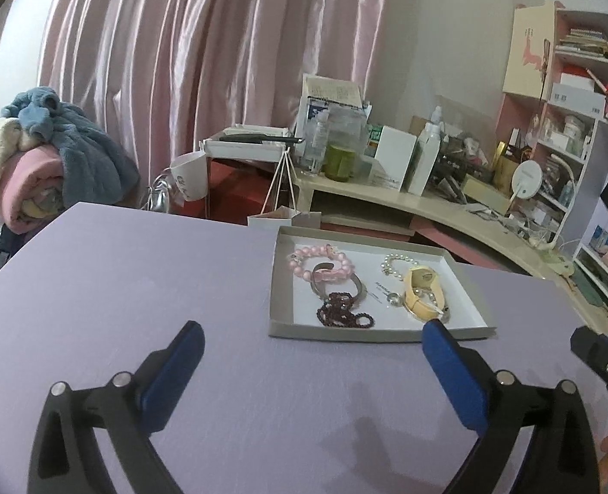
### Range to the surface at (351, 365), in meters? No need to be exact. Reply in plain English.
Measured from the camera, the surface at (351, 365) is 0.24 m away.

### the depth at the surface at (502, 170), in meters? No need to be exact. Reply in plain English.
In camera coordinates, the surface at (502, 170) has a depth of 0.89 m.

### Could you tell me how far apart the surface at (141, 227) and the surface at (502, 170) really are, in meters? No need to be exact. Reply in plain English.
A straight line from the surface at (141, 227) to the surface at (502, 170) would be 1.29 m long.

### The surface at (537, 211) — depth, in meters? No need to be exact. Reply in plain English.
The surface at (537, 211) has a depth from the camera of 0.76 m.

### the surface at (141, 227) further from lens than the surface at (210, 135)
No.

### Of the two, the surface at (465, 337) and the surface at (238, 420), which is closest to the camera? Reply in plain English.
Of the surface at (465, 337) and the surface at (238, 420), the camera is closer to the surface at (238, 420).

